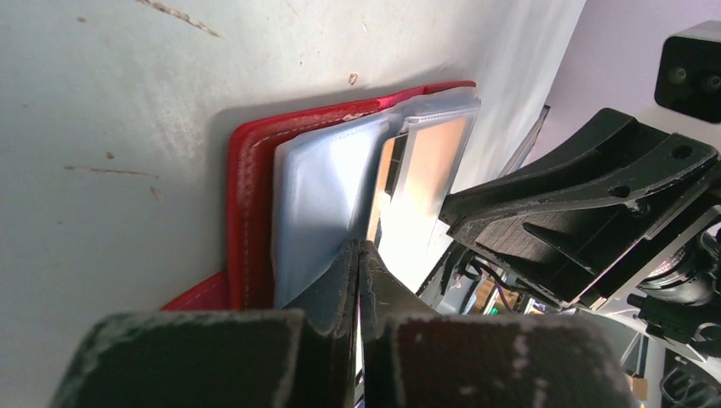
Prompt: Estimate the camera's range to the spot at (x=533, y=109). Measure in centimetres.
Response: 50 cm.

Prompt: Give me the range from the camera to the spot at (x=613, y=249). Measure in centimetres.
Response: 19 cm.

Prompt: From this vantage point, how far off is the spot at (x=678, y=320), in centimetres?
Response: 26 cm.

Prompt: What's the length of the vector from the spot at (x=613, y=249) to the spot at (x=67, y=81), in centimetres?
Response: 22 cm.

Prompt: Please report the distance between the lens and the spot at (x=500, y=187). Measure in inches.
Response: 8 in.

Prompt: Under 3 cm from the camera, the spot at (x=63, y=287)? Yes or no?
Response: No.

